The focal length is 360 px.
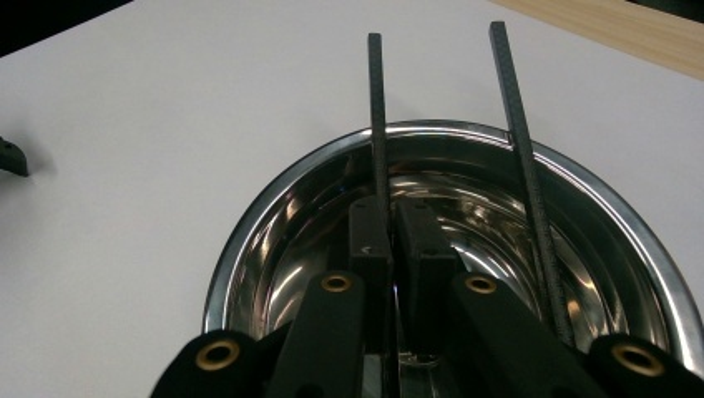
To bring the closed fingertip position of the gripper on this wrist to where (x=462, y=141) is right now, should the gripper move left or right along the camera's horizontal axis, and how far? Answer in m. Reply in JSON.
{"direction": "right", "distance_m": 0.034}

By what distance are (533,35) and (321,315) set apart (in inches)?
10.48

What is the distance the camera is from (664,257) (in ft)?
0.336

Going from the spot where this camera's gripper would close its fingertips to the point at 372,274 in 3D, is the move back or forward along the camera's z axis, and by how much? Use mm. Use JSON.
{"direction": "back", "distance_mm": 35}

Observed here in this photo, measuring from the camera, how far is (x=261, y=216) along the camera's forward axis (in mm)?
129

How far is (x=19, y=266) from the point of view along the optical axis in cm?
19.1

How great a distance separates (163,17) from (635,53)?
384 millimetres

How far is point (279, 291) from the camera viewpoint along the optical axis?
5.06 inches

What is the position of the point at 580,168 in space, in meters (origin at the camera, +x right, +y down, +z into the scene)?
(0.079, -0.011, 0.124)

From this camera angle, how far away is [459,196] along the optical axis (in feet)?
0.485

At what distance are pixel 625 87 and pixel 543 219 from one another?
0.506ft

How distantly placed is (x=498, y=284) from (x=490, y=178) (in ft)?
0.257

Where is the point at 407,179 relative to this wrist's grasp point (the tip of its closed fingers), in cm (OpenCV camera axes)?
(1.4, -1.6, 3.5)

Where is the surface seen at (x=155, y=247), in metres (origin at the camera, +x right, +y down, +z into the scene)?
(-0.102, 0.025, 0.186)

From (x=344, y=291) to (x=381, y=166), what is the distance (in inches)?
2.19

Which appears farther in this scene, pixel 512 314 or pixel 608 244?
pixel 608 244

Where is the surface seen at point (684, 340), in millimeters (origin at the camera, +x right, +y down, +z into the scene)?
(85, 36, 91)

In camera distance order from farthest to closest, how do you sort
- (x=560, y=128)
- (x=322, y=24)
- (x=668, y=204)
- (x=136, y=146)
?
(x=322, y=24), (x=136, y=146), (x=560, y=128), (x=668, y=204)

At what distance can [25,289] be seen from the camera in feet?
0.597

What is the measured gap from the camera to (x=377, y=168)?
0.116m

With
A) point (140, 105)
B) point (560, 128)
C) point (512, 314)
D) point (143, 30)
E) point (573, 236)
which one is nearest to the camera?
point (512, 314)

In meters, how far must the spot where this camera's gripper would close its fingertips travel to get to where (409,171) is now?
0.043

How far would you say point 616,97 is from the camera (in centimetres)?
20.9

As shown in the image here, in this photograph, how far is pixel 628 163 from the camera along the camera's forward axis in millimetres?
183

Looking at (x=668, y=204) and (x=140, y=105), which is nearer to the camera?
(x=668, y=204)

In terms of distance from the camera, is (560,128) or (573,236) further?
(560,128)

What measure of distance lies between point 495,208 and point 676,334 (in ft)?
0.213
